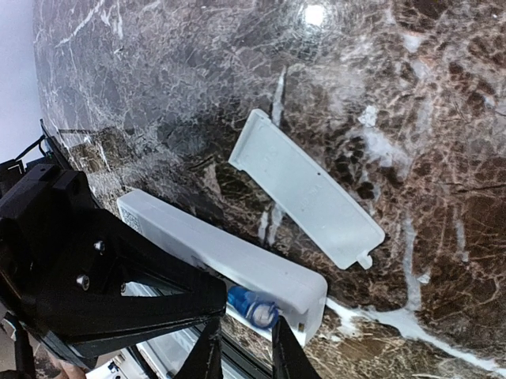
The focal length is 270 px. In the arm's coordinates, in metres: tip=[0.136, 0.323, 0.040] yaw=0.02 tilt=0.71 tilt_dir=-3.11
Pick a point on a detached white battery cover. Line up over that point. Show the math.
Detached white battery cover: at (317, 203)
Where the gripper would land: (248, 325)
Offset right in the image ≈ 0.007 m
Offset up in the image ≈ 0.044 m
Image right, in the arm's axes = (cos(yaw), sin(yaw)) = (cos(0.02), sin(0.02)) = (1.000, 0.020)
Image up, in the arm's axes = (-sin(yaw), cos(yaw)) = (-0.020, 1.000)
Move = offset right * image right + offset up * image up = 0.007 * (1.000, 0.020) + 0.044 * (-0.020, 1.000) = (0.006, 0.044) m
Target = tip + move = (0.136, 0.323) + (0.006, 0.044) = (0.142, 0.367) m
Distance to move = sqrt(0.006^2 + 0.044^2) = 0.044 m
Lined up before the move (within 0.02 m)? 0.044 >= 0.02, so no
